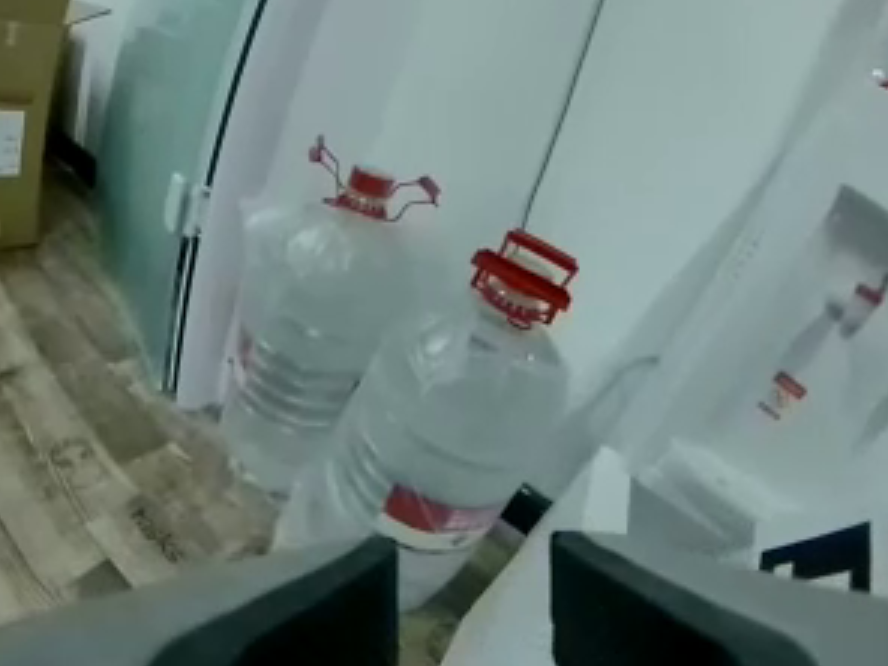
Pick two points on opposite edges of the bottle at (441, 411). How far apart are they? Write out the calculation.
True size ≈ 21.8 cm
Endpoints: (370, 369), (527, 463)
Size in pixels = √((527 - 370)² + (463 - 369)²) = 183 px
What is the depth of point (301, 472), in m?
0.64
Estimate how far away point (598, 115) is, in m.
0.63
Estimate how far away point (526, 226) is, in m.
0.71
